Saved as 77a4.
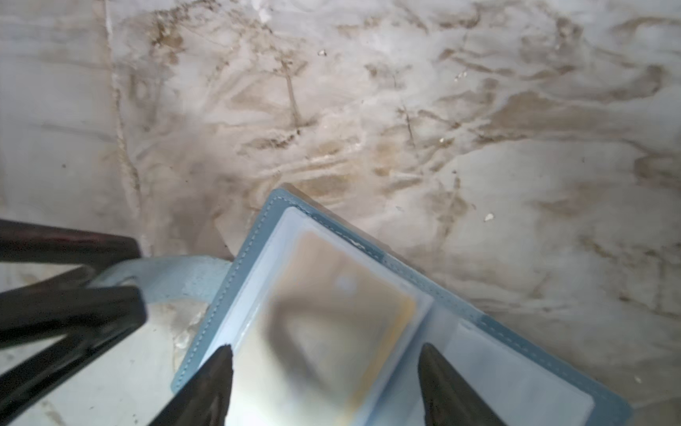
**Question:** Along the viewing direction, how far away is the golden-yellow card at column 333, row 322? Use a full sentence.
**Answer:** Seen from the camera, the golden-yellow card at column 333, row 322 lies at a depth of 11.4 centimetres.

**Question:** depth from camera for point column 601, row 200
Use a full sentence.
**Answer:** From the look of it, point column 601, row 200 is 11.1 centimetres from the camera.

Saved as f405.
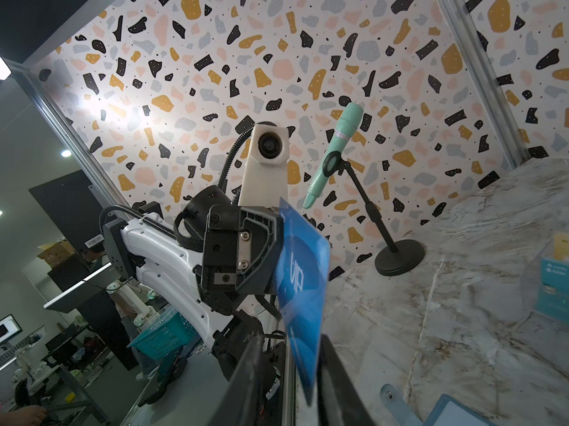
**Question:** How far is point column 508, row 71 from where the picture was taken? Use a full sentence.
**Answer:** Relative to the camera, point column 508, row 71 sits at a depth of 54.7 centimetres.

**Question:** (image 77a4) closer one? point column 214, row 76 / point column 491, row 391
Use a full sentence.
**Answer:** Of point column 214, row 76 and point column 491, row 391, the shallower in depth is point column 491, row 391.

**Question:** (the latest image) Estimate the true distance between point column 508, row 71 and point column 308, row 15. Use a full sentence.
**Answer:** The distance separating point column 508, row 71 and point column 308, row 15 is roughly 50.5 centimetres.

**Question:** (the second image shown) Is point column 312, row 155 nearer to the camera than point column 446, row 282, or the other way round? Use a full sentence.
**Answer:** Point column 446, row 282 and point column 312, row 155 differ in depth, and the closer of them is point column 446, row 282.

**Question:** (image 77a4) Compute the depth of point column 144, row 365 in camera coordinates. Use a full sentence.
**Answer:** The distance between the lens and point column 144, row 365 is 12.8 centimetres.

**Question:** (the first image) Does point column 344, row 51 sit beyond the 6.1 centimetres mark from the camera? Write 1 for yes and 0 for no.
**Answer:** 1

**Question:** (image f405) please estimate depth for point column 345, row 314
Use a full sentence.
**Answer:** Looking through the camera, point column 345, row 314 is about 51.6 centimetres away.

